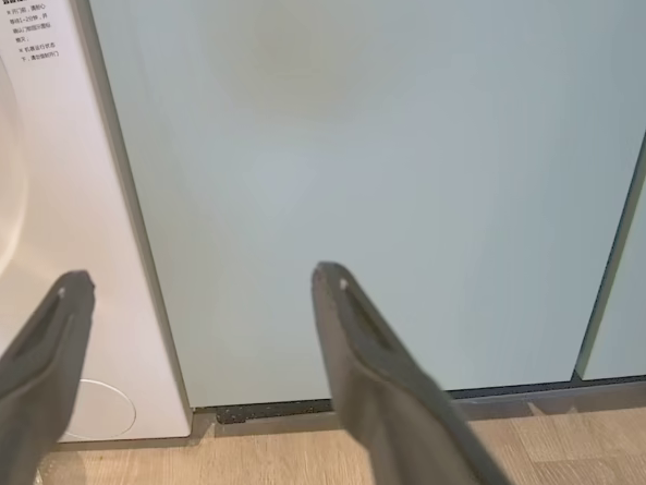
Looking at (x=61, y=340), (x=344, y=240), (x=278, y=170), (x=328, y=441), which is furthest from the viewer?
(x=328, y=441)

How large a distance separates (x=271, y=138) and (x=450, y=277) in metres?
0.220

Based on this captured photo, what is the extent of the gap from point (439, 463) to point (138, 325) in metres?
0.482

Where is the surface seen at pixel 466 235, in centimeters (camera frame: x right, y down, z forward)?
(12.1, -0.6, 50.1)

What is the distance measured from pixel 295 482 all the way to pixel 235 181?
376 millimetres

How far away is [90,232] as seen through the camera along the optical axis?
437 mm

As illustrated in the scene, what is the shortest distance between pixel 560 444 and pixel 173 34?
615 millimetres

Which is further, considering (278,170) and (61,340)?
(278,170)

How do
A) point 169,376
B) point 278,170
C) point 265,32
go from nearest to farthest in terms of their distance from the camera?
point 265,32 → point 278,170 → point 169,376

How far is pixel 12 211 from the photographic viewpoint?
1.409 ft

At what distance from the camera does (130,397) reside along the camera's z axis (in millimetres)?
568

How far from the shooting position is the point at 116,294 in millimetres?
481

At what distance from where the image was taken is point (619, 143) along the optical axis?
47.1 centimetres

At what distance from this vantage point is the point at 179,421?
604mm

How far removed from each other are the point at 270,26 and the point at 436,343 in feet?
1.179

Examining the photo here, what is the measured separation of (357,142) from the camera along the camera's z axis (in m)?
0.429

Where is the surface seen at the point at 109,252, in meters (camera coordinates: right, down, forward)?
(-0.190, 0.010, 0.451)

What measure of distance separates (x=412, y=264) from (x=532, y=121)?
0.153 metres

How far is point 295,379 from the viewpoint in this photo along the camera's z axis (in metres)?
0.583

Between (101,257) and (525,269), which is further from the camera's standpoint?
(525,269)

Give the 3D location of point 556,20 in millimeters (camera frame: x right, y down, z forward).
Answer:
(160, -155, 402)

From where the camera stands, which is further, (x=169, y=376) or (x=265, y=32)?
(x=169, y=376)

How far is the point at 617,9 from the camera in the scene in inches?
15.97
